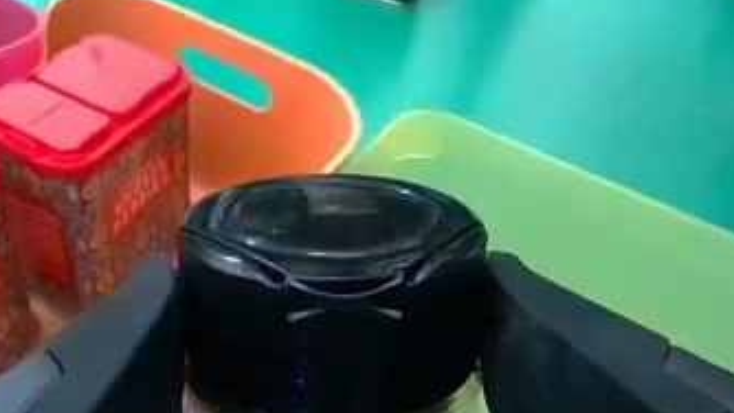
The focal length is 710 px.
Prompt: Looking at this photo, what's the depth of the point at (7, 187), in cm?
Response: 21.4 centimetres

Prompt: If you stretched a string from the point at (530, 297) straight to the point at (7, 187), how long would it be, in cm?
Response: 18.3 centimetres

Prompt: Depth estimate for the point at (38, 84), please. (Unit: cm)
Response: 21.9 centimetres

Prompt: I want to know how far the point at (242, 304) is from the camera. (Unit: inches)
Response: 3.4 inches

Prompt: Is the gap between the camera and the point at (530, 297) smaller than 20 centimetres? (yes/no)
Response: yes

